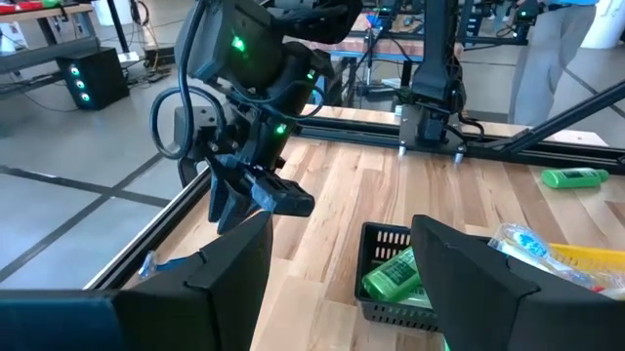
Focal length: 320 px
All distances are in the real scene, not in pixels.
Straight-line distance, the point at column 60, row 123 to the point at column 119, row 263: 326.1 centimetres.
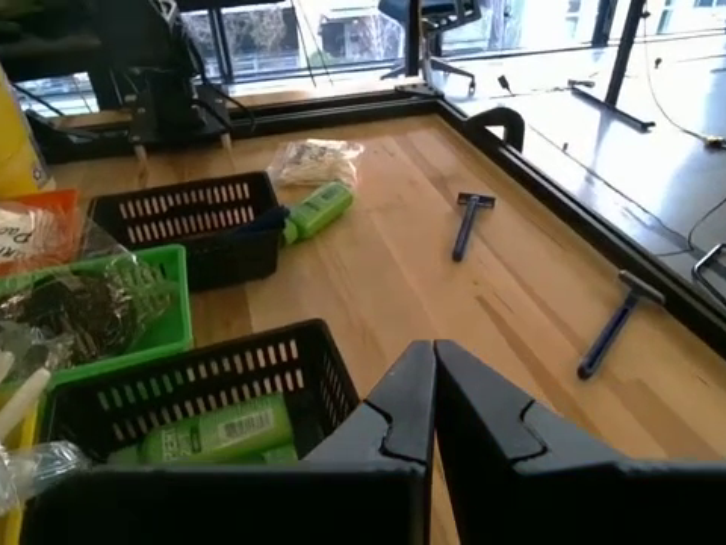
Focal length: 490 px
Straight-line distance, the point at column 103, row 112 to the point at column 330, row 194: 45.3 centimetres.
